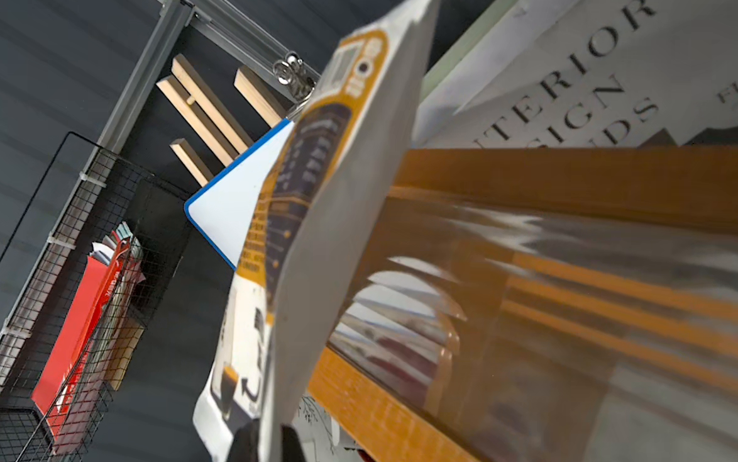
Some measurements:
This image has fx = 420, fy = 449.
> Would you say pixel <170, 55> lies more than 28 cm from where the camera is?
Yes.
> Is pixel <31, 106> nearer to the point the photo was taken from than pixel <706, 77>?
No.
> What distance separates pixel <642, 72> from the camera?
22.4 cm.
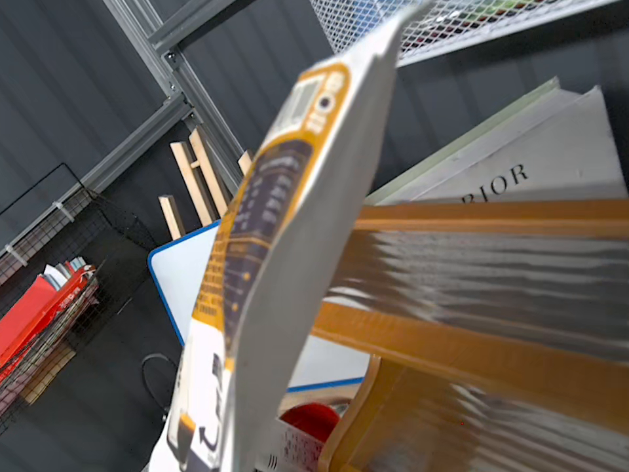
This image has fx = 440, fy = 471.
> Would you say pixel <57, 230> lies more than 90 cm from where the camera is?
No.
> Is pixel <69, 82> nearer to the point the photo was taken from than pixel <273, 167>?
No.
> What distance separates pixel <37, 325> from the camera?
47.5 cm.
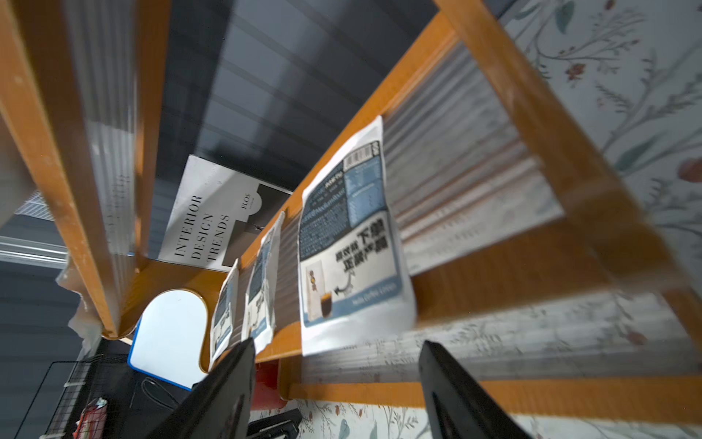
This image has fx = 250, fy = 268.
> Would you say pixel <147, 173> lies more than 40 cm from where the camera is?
No.
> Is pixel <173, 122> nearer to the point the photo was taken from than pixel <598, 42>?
No.
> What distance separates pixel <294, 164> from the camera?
49.2 cm.
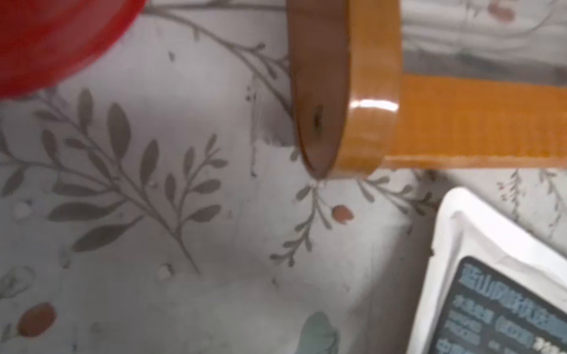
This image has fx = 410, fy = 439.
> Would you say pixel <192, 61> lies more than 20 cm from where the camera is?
No.
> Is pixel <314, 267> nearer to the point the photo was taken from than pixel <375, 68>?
No.
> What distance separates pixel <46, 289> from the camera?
9.7 cm.
